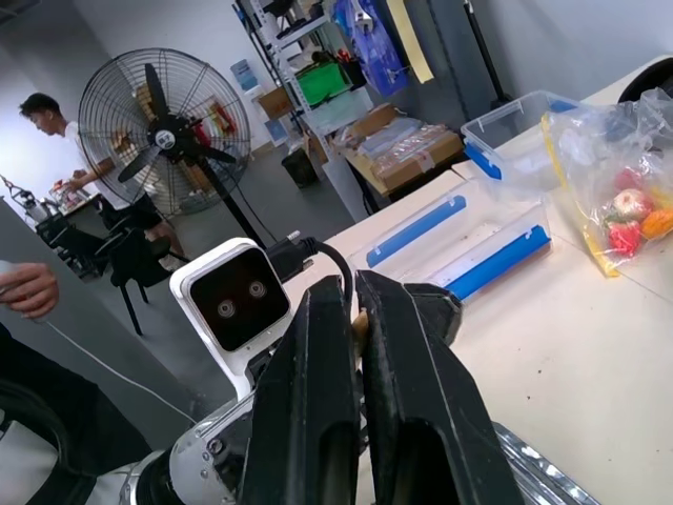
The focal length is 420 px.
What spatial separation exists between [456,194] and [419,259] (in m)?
0.097

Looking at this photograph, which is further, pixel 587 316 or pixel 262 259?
pixel 587 316

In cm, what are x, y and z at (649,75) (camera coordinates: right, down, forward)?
(35.5, -19.7, 45.5)

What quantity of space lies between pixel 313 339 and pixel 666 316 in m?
0.377

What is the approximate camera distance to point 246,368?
19.3 centimetres

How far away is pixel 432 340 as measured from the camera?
0.232ft

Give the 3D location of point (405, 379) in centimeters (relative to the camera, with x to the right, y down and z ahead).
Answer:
(1.1, 1.9, 6.2)

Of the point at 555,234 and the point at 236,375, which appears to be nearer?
the point at 236,375

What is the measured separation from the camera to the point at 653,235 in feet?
1.243

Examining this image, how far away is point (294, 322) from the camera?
0.077 metres

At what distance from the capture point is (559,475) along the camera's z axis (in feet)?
0.863

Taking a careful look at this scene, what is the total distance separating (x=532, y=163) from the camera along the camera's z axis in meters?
0.523

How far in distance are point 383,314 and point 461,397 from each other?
0.066ft

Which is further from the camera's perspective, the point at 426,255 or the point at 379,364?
the point at 426,255

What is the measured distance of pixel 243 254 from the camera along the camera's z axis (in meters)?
0.189

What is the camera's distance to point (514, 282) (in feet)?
1.459

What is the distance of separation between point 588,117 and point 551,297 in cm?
21.6
